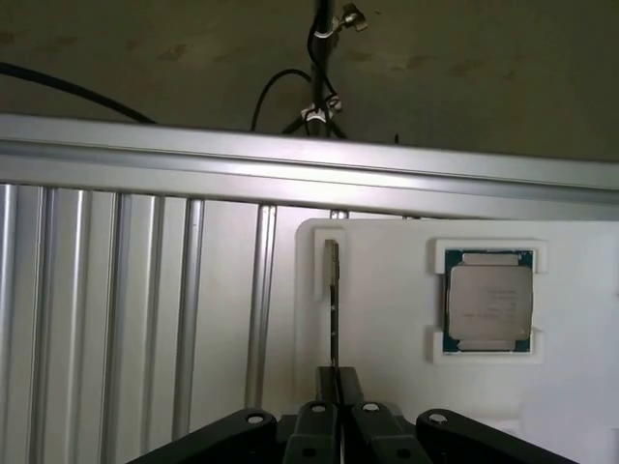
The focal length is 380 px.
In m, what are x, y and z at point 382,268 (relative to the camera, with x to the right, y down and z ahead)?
(0.039, 0.017, 0.204)

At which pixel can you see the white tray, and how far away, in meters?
(387, 290), 0.204 meters

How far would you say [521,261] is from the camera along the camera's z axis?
19.4 centimetres

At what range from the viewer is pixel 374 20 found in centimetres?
106.3

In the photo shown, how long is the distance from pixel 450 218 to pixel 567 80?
3.793 ft

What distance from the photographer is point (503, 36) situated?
1.06 metres

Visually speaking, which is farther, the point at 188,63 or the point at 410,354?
the point at 188,63

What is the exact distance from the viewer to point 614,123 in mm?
1062

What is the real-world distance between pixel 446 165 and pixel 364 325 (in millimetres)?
99

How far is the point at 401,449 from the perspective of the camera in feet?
0.28

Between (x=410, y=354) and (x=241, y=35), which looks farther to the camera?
(x=241, y=35)

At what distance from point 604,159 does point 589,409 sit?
3.711ft

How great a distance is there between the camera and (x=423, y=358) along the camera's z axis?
0.669 feet

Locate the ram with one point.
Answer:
(332, 290)

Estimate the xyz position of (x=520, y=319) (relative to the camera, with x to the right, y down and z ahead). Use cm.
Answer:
(10.7, 4.2, 19.1)

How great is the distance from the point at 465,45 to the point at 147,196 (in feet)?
3.71

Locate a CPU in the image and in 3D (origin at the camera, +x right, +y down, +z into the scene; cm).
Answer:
(488,302), at (9.1, 3.3, 19.1)

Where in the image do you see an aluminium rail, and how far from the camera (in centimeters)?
[290, 165], 21.1 centimeters

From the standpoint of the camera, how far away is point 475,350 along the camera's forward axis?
0.640 feet

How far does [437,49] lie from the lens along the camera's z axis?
1.06 metres
